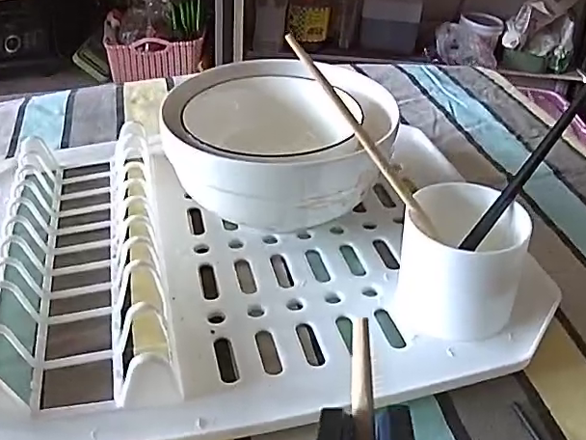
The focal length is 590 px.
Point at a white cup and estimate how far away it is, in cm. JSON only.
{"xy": [452, 292], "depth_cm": 30.0}
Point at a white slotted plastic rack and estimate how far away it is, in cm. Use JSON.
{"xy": [82, 315], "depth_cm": 31.0}
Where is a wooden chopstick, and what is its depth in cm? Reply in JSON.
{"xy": [404, 193], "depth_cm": 30.3}
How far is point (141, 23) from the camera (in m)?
1.165
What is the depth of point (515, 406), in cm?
29.9
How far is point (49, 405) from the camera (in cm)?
26.1
